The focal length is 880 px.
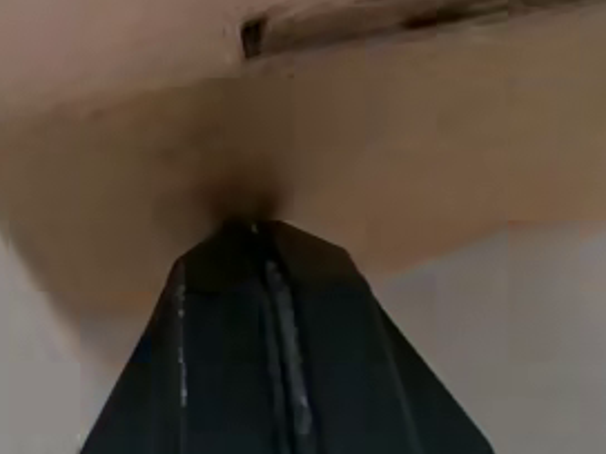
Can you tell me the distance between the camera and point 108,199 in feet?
0.261

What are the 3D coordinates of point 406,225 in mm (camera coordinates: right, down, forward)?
(11, 0, 100)

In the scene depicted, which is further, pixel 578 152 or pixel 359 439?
pixel 578 152

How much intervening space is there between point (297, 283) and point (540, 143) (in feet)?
0.109

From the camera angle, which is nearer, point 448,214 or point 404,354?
point 404,354

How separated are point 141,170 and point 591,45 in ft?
0.128

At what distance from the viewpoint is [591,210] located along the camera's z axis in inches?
4.30

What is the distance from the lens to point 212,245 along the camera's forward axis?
0.076 m

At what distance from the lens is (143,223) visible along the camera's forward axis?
0.087m

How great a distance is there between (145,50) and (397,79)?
2.2 cm

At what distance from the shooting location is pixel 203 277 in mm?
72

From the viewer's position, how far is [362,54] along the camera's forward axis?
6.9 cm

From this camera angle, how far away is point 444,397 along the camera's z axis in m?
0.068

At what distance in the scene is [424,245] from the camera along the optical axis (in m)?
0.104

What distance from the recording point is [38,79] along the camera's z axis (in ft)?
0.208

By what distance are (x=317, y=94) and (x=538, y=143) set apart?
0.028 m

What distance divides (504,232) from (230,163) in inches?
1.63

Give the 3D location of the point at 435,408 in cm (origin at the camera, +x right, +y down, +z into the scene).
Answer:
(1.0, 1.3, 6.7)

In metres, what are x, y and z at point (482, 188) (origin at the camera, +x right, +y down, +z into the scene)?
(0.019, -0.004, 0.096)
